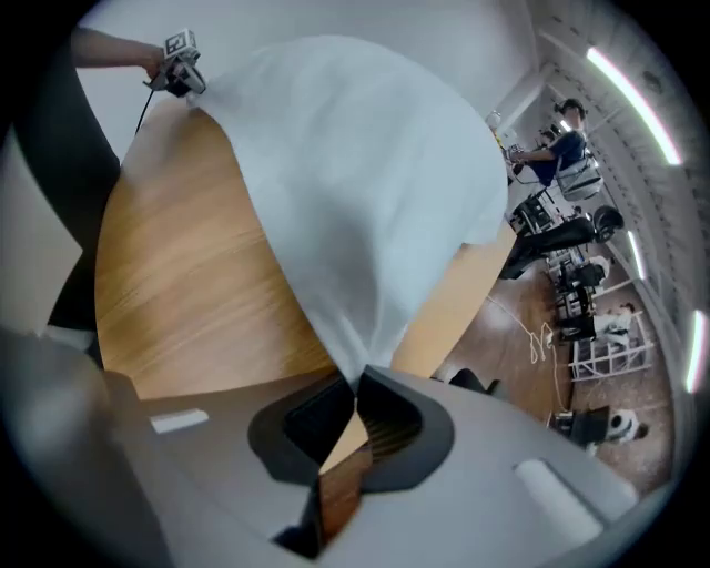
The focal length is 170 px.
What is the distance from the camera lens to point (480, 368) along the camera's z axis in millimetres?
1065

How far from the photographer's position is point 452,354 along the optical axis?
3.365 ft

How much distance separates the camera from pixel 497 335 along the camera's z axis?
4.046 ft

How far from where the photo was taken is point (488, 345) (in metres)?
1.16

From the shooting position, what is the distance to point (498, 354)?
3.827 feet

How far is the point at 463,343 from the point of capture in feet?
3.56

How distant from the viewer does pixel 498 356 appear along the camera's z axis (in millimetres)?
1160
